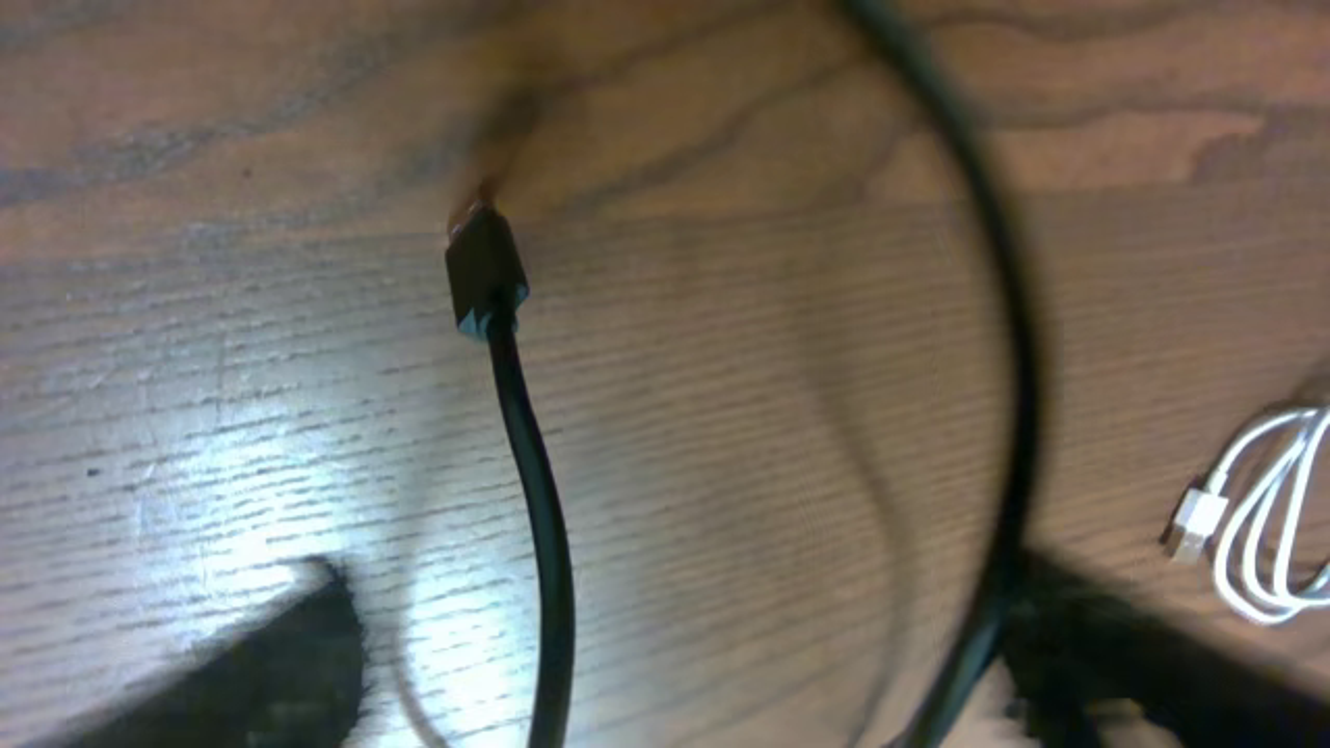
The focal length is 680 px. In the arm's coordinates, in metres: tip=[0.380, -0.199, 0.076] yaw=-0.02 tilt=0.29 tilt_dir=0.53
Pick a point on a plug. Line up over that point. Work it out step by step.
Plug: pixel (1198, 516)
Spot straight below the gripper: (578, 419)
Gap right in the picture ≈ 0.214 m
Gap up in the picture ≈ -0.052 m
Picture right, in the arm's axes = (cos(yaw), sin(yaw)) = (cos(-0.02), sin(-0.02)) = (1.000, -0.020)
Picture up, in the arm's axes = (-sin(yaw), cos(yaw)) = (0.020, 1.000)
Move = gap right × picture right + gap up × picture up = 0.214 × (1.000, -0.020) + (-0.052) × (0.020, 1.000) = (0.213, -0.056) m
Goal = tip + move = (0.380, -0.199) + (0.213, -0.056) = (0.593, -0.255) m
Length of the move = √(0.213² + (-0.056)²) = 0.220 m
Lined up before moving (within 0.02 m)? 0.220 ≥ 0.02, so no
